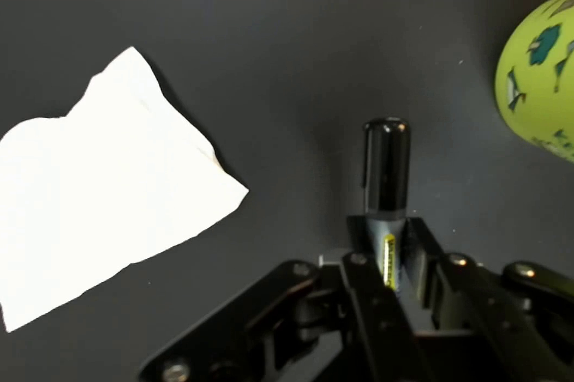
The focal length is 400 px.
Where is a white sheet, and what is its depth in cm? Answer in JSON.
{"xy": [95, 191], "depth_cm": 25.1}
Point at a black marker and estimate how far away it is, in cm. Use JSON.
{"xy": [387, 199], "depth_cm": 16.1}
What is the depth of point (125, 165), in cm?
24.4
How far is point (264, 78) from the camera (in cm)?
22.8
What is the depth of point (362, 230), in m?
0.15
